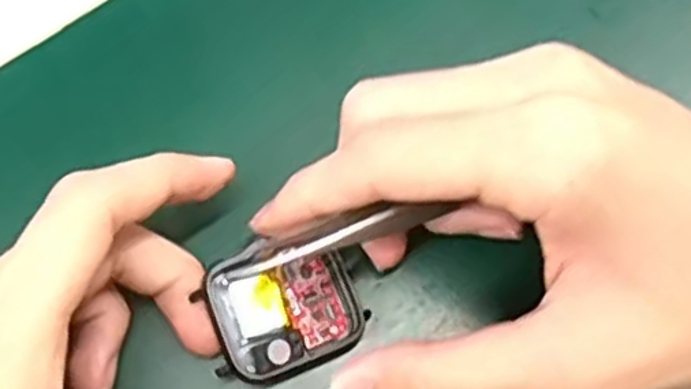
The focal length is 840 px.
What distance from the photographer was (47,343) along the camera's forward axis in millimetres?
194

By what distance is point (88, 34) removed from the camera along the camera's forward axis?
11.28 inches

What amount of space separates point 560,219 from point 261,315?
9.4 centimetres

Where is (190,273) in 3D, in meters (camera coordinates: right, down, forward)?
(-0.046, 0.023, 0.249)

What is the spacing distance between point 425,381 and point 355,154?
0.061 metres

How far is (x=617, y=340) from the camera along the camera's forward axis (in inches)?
8.28

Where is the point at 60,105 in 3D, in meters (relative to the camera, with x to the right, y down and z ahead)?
(-0.097, -0.030, 0.280)

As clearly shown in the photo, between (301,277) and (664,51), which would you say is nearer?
(301,277)

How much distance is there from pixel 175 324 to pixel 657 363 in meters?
0.131

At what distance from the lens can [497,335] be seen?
0.716 feet

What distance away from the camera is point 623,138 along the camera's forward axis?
8.03 inches

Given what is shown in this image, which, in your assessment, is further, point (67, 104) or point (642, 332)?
point (67, 104)

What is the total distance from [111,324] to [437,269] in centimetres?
10.0

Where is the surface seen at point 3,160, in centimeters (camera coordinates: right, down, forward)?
(-11.4, -1.1, 27.6)

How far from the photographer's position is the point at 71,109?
0.280m

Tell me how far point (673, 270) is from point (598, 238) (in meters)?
0.019

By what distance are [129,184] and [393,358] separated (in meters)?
0.083

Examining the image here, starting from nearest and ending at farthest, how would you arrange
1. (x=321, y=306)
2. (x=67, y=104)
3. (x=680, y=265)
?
1. (x=680, y=265)
2. (x=321, y=306)
3. (x=67, y=104)

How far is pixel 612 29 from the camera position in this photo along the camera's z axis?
29.7 cm

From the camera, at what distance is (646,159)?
20.5cm

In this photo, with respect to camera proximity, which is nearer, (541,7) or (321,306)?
(321,306)

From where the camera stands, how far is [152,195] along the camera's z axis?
222 millimetres

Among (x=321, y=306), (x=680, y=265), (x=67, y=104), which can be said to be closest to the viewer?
(x=680, y=265)
